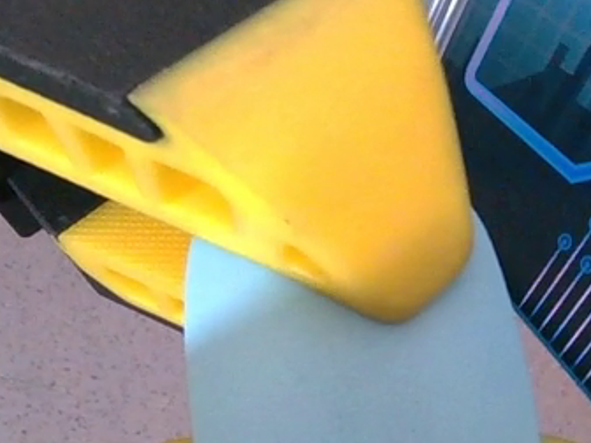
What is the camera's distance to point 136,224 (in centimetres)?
12.2

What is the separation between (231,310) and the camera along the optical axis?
80 mm

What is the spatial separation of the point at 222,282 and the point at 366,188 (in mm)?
22

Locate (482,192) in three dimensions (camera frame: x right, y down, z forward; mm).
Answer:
(228, -35, 823)

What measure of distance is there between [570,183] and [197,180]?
70.3cm

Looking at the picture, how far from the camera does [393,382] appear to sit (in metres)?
0.075

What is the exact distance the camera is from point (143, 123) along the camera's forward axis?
66mm

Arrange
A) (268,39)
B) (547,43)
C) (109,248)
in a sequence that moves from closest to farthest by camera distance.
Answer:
(268,39)
(109,248)
(547,43)

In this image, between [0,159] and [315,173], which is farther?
[0,159]

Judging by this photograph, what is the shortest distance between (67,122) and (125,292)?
0.200ft

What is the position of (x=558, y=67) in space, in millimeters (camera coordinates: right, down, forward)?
(286, -168, 728)

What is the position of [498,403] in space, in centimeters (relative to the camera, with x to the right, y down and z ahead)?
(2.3, 2.1, 7.7)

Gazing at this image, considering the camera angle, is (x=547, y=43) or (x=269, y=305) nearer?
(x=269, y=305)

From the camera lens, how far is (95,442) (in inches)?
17.74

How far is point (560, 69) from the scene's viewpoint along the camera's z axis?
2.388 ft

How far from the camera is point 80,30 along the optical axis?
2.69 inches

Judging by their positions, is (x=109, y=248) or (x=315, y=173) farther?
(x=109, y=248)

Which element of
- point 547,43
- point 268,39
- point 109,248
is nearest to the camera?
point 268,39

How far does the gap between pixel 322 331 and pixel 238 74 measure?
0.098 ft

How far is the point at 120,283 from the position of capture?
0.129 metres

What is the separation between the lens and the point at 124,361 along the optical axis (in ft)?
1.679

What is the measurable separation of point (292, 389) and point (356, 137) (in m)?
0.028

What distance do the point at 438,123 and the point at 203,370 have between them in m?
0.038
